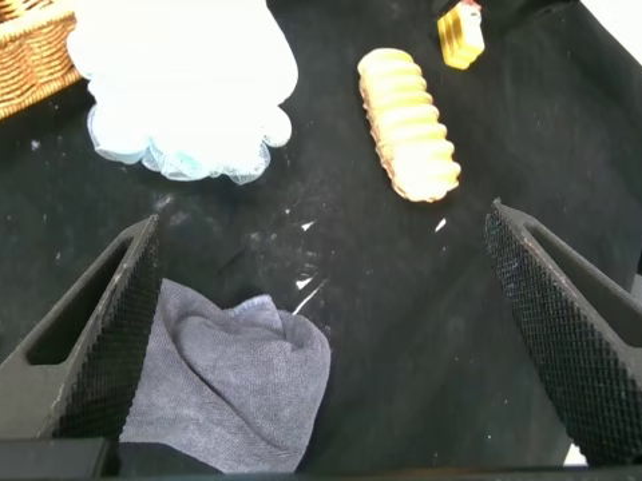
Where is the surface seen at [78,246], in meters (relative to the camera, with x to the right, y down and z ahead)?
(-0.151, 0.004, 0.257)

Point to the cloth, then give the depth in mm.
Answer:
(225, 381), 222 mm

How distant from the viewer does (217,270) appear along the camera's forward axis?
28.8 cm

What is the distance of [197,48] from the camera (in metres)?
0.247

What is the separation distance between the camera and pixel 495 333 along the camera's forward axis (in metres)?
0.373

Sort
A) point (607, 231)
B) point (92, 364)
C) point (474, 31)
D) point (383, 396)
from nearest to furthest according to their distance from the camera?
1. point (92, 364)
2. point (383, 396)
3. point (474, 31)
4. point (607, 231)

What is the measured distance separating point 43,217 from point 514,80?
502 millimetres

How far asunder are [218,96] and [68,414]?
0.725ft

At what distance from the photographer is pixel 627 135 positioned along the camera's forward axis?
57.5 centimetres

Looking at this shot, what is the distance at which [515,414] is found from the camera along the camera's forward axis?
13.86 inches

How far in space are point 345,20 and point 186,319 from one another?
0.347 m

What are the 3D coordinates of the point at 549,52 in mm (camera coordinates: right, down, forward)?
(289, -240, 567)

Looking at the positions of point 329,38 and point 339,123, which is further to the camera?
point 329,38

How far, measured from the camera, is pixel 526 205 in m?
0.447

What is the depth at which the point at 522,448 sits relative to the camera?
13.57 inches

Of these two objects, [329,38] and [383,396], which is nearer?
[383,396]

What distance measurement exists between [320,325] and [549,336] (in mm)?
221

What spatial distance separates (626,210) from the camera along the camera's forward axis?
0.518 meters
